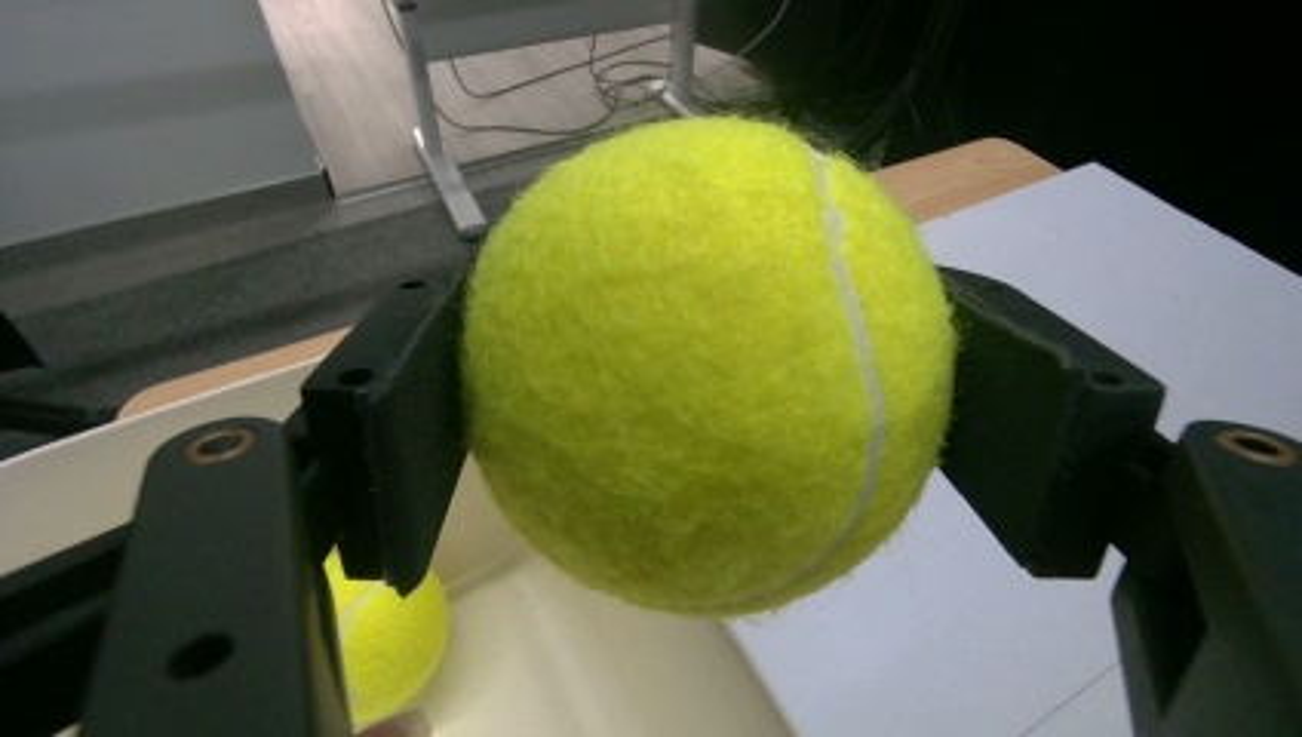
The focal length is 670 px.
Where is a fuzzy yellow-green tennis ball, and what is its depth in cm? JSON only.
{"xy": [707, 360], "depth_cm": 7.6}
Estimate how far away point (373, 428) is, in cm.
7.6
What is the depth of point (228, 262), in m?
1.470
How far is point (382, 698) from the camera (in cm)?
23.8
